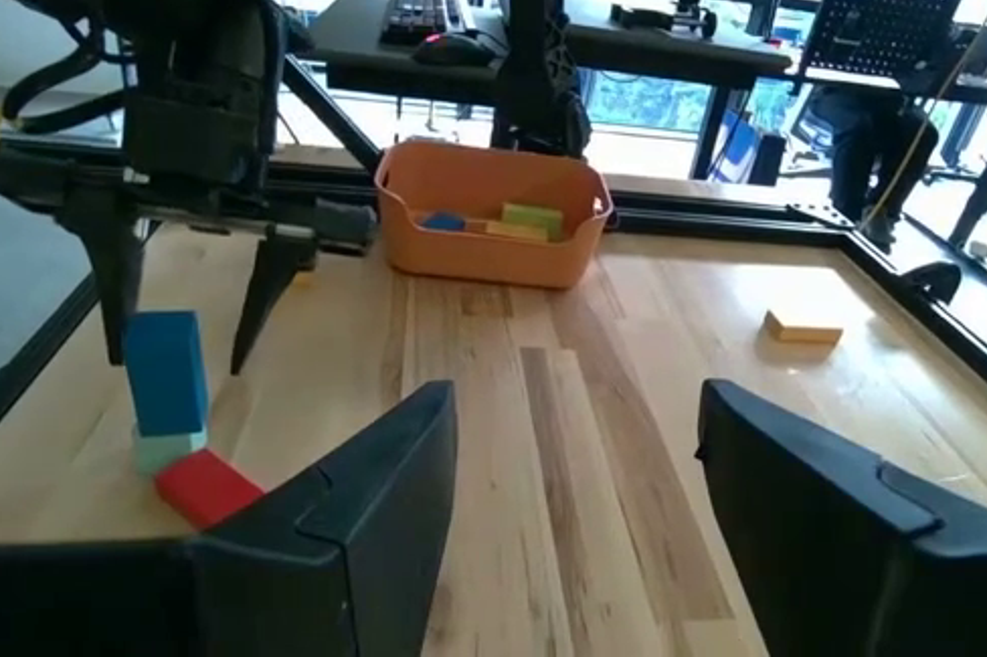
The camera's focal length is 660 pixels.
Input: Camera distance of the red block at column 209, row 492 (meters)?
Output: 0.339
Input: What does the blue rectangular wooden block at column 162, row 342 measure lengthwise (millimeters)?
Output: 66
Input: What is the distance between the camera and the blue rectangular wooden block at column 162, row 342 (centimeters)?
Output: 31.9
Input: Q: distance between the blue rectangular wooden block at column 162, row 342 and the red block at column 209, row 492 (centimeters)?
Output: 8.3
